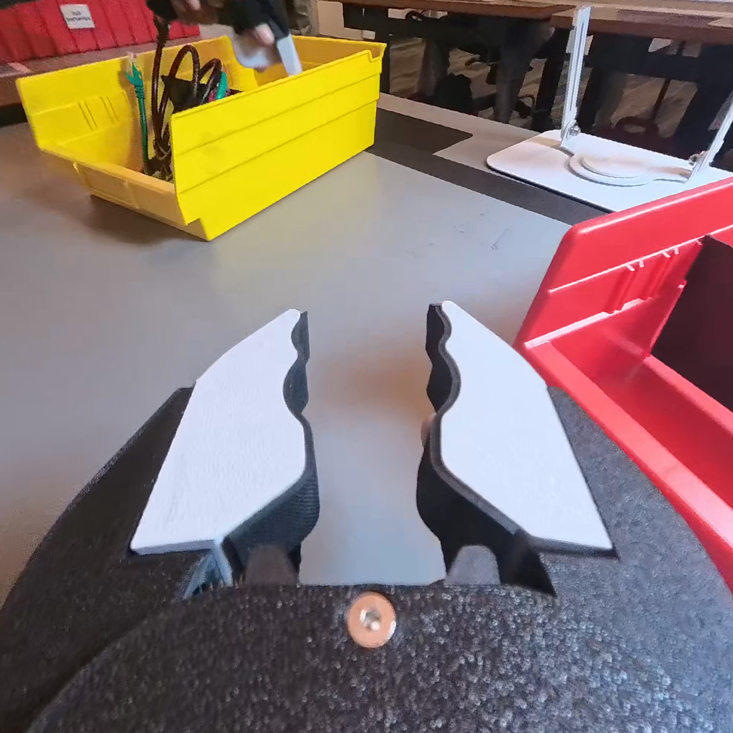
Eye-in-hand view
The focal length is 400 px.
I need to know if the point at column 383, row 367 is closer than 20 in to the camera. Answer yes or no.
yes
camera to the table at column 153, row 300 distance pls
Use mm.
about 292 mm
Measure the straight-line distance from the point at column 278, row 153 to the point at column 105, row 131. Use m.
about 0.197 m
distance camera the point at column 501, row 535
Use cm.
about 6.6 cm
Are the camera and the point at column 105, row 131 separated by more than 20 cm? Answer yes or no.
yes
